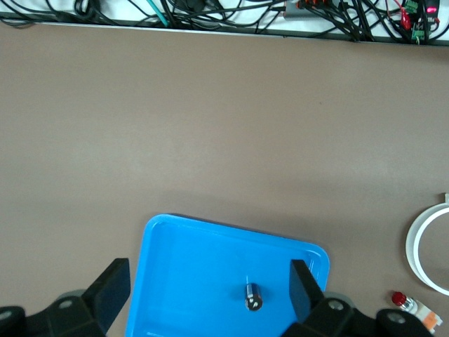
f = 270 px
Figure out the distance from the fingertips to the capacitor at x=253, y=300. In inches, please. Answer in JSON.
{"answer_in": 13.3}
